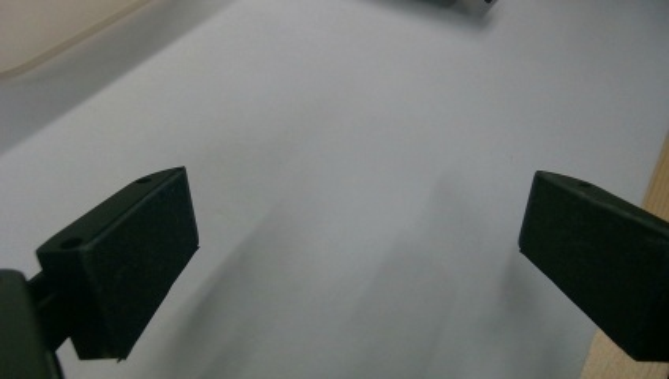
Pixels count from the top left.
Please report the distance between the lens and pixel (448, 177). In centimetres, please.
13.6

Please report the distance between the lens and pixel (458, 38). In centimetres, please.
18.1

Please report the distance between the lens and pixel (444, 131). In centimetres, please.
14.8

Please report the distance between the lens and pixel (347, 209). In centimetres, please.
12.7

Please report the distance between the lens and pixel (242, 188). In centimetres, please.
13.0

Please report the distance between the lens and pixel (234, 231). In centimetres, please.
12.1

